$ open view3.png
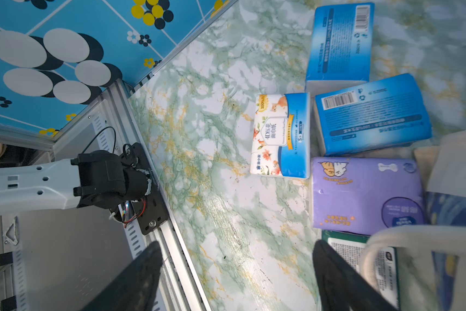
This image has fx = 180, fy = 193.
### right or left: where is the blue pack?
right

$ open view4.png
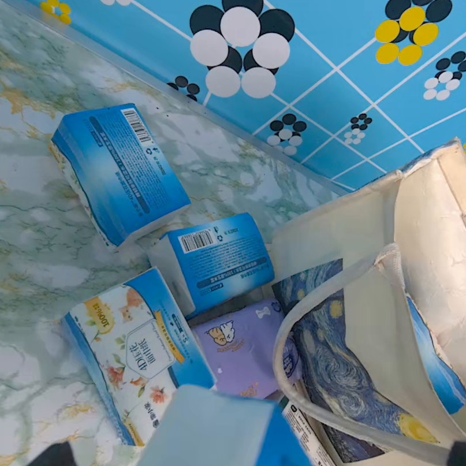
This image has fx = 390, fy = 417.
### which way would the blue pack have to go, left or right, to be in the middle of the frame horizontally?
right

